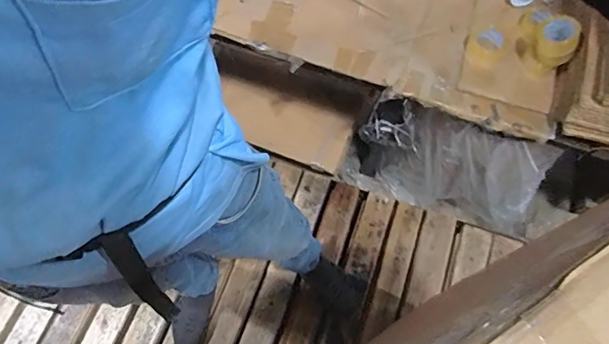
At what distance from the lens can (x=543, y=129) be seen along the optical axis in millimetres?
1310

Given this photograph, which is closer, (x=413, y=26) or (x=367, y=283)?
(x=367, y=283)

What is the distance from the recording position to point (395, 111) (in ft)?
5.06

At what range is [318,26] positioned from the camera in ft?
4.80

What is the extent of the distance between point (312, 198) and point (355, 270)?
0.26 m

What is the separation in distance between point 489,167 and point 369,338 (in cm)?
70.8

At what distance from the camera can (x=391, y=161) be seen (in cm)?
200.9

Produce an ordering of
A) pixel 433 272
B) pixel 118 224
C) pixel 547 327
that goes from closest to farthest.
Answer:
pixel 547 327 < pixel 118 224 < pixel 433 272

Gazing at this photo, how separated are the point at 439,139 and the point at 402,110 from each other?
0.571 feet

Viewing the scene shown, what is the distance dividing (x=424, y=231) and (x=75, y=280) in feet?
3.54

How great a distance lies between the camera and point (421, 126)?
1586 mm

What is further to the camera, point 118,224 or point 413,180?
point 413,180

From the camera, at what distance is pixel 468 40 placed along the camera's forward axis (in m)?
1.40

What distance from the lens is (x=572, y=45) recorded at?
123.8cm

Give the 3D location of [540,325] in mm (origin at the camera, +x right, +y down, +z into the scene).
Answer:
(138, 90, 270)

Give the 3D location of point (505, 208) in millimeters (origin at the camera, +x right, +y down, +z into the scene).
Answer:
(692, 126, 1597)

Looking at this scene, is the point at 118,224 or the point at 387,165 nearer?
the point at 118,224

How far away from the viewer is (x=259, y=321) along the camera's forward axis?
1265 mm

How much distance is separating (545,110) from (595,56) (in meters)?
0.20

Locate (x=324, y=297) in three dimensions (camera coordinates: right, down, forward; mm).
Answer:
(56, 350, 1280)

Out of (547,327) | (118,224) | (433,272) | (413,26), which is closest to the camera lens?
(547,327)

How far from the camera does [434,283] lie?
129.4cm

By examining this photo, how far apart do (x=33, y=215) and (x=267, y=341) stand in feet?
3.42
